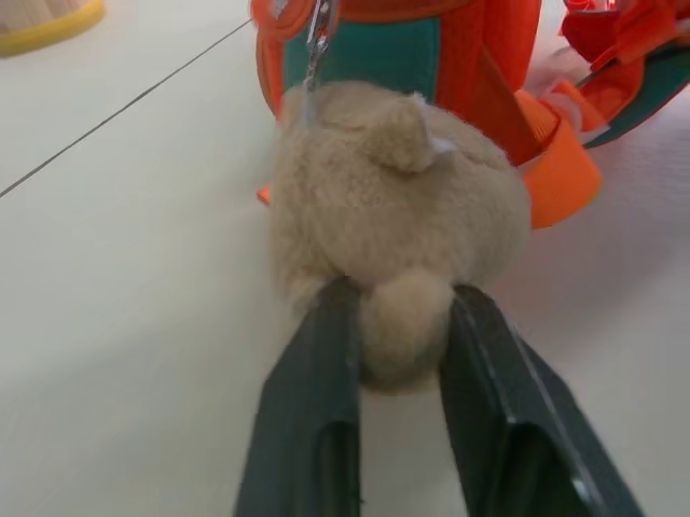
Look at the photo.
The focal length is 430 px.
Of pixel (468, 267) and pixel (29, 40), nearest the camera position is pixel (468, 267).
In this photo, of pixel (386, 354) and pixel (327, 102), the more distant one is pixel (327, 102).
The photo places pixel (352, 235) at a depth of ninety millimetres.
The range from the camera to pixel (375, 265) is eighty-eight millimetres.
Measured point to point, pixel (116, 129) and pixel (29, 40) are one hundred eighty-six millimetres apart.
From the look of it, pixel (116, 129) is two hundred fifty-eight millimetres from the camera.
Taking depth into account, pixel (386, 354) and pixel (375, 265) are nineteen millimetres apart.
